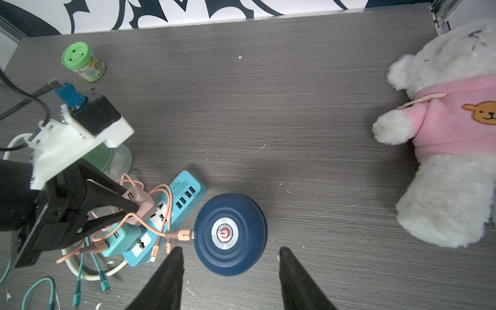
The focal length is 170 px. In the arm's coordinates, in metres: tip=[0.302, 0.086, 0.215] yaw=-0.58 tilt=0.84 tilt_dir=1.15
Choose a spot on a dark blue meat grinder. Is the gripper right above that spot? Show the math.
Dark blue meat grinder: at (231, 233)
Going straight down, the gripper lands at: (255, 242)
Gap right in the image ≈ -0.024 m
Gap up in the image ≈ 0.008 m
Image right, in the arm's axes = (cos(yaw), sin(yaw)) = (cos(-0.58), sin(-0.58)) = (0.836, -0.548)
Image up, in the arm's axes = (-sin(yaw), cos(yaw)) = (0.548, 0.836)
Move = gap right * image right + gap up * image up = -0.024 * (0.836, -0.548) + 0.008 * (0.548, 0.836) = (-0.016, 0.020) m
Goal = tip + move = (0.302, 0.086) + (-0.016, 0.020) = (0.286, 0.106) m
Length of the move = sqrt((-0.016)^2 + 0.020^2) = 0.026 m
Lined up (within 0.02 m)? 0.026 >= 0.02, so no
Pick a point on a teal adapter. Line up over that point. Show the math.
Teal adapter: at (120, 239)
Going straight down, the gripper lands at: (255, 242)
Gap right in the image ≈ -0.185 m
Gap up in the image ≈ -0.002 m
Image right, in the arm's axes = (cos(yaw), sin(yaw)) = (cos(-0.58), sin(-0.58)) = (0.836, -0.548)
Image up, in the arm's axes = (-sin(yaw), cos(yaw)) = (0.548, 0.836)
Move = gap right * image right + gap up * image up = -0.185 * (0.836, -0.548) + (-0.002) * (0.548, 0.836) = (-0.156, 0.100) m
Goal = tip + move = (0.302, 0.086) + (-0.156, 0.100) = (0.146, 0.186) m
Length of the move = sqrt((-0.156)^2 + 0.100^2) = 0.185 m
Lined up already (within 0.02 m)? 0.185 >= 0.02, so no
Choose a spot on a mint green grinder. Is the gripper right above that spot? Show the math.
Mint green grinder: at (107, 161)
Going straight down, the gripper lands at: (255, 242)
Gap right in the image ≈ -0.249 m
Gap up in the image ≈ 0.108 m
Image right, in the arm's axes = (cos(yaw), sin(yaw)) = (cos(-0.58), sin(-0.58)) = (0.836, -0.548)
Image up, in the arm's axes = (-sin(yaw), cos(yaw)) = (0.548, 0.836)
Move = gap right * image right + gap up * image up = -0.249 * (0.836, -0.548) + 0.108 * (0.548, 0.836) = (-0.149, 0.227) m
Goal = tip + move = (0.302, 0.086) + (-0.149, 0.227) = (0.153, 0.313) m
Length of the move = sqrt((-0.149)^2 + 0.227^2) = 0.272 m
Lined up (within 0.02 m)? 0.272 >= 0.02, so no
